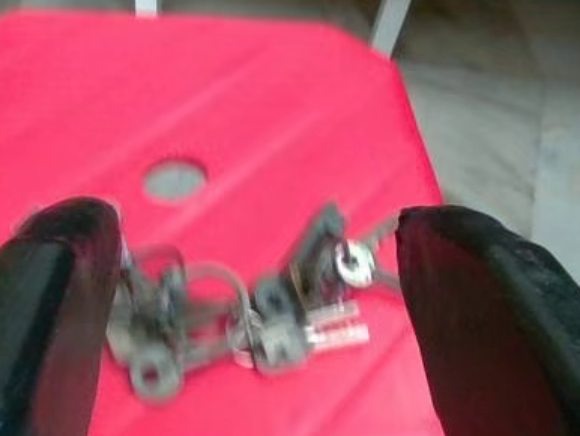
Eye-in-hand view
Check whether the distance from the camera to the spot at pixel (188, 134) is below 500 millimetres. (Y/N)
Y
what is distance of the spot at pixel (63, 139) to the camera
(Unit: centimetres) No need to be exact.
28
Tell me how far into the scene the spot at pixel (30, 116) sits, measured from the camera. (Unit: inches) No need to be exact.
11
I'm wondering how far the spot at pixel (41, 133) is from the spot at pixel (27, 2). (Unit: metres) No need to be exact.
0.88
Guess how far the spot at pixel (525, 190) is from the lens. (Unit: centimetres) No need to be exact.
94
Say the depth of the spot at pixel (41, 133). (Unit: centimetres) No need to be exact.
29
